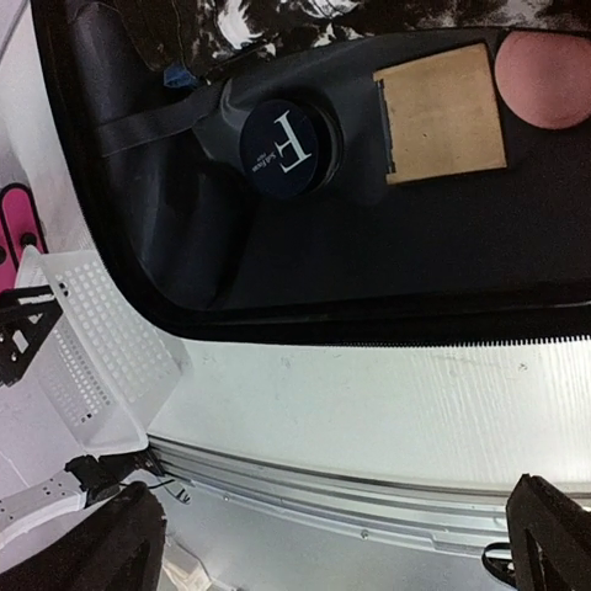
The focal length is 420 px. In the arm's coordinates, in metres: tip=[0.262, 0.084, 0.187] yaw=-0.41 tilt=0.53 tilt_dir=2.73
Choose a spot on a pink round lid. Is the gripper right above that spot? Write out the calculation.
Pink round lid: pixel (549, 74)
Going straight down, the gripper lands at: (500, 254)
Error right in the image ≈ 0.022 m
Error up in the image ≈ 0.109 m
Image right, in the arm's axes = (cos(yaw), sin(yaw)) = (cos(-0.41), sin(-0.41)) = (0.917, -0.399)
Image up, in the arm's axes = (-sin(yaw), cos(yaw)) = (0.399, 0.917)
Move = error right × image right + error up × image up = 0.022 × (0.917, -0.399) + 0.109 × (0.399, 0.917) = (0.064, 0.091) m
Target = tip + move = (0.262, 0.084) + (0.064, 0.091) = (0.326, 0.175) m
Length of the move = √(0.064² + 0.091²) = 0.111 m
Lined up (within 0.02 m)? 0.111 ≥ 0.02, so no
